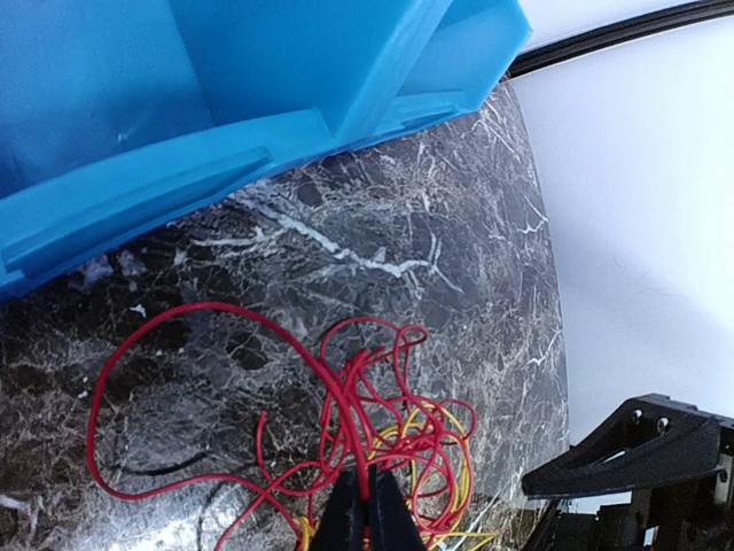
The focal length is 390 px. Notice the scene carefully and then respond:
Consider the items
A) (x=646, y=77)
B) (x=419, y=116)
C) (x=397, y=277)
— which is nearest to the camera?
(x=419, y=116)

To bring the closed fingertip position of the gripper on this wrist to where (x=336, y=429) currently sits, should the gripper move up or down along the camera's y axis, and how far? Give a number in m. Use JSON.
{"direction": "down", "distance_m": 0.019}

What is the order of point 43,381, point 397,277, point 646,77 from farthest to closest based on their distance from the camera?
point 646,77 > point 397,277 > point 43,381

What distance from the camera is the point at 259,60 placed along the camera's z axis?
0.406 feet

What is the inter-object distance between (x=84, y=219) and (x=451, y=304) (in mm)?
253

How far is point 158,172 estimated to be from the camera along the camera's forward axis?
7.9cm

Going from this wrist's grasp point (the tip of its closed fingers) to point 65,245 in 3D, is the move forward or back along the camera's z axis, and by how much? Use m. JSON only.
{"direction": "back", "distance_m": 0.023}

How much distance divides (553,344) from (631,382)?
0.686 ft

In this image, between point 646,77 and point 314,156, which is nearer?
point 314,156

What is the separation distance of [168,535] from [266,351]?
86 millimetres

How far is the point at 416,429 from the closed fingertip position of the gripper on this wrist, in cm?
14.3

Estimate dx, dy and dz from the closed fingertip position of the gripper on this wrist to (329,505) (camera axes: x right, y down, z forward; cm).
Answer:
(-0.8, -0.5, -1.8)

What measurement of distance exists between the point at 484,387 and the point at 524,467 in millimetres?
153

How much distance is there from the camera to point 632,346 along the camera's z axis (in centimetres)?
54.2

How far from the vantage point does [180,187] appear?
0.281 feet

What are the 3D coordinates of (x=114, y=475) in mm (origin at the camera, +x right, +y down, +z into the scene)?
(-81, 66, 103)

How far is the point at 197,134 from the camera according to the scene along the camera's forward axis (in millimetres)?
88

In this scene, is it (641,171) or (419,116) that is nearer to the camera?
(419,116)

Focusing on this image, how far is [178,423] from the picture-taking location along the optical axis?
12.5cm

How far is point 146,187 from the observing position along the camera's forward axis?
0.077m

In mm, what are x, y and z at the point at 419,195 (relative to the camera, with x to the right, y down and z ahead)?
(44, -57, 272)

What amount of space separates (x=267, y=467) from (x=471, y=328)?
0.674 ft

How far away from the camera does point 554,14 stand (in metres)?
0.500

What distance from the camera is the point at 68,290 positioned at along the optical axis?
10.3cm

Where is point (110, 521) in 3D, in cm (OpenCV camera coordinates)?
(-8.3, 8.2, 9.7)

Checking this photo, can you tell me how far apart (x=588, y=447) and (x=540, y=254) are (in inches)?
15.84

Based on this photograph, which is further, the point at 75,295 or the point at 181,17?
the point at 181,17
